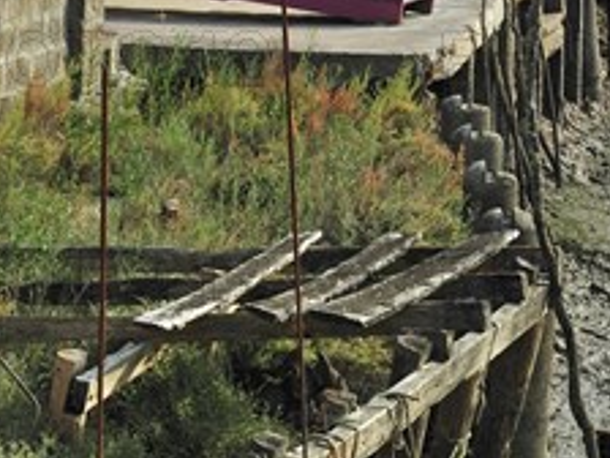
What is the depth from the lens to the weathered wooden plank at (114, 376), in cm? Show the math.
Opposite edges: (65, 410), (153, 344)
Real span parallel to the image plane ≈ 36.4 cm
Apparent span = √((153 - 65)² + (410 - 344)²) = 110 px
Focal length ≈ 2440 px
Depth = focal length · real span / apparent span = 2440 · 36.4 / 110 = 807.4 cm
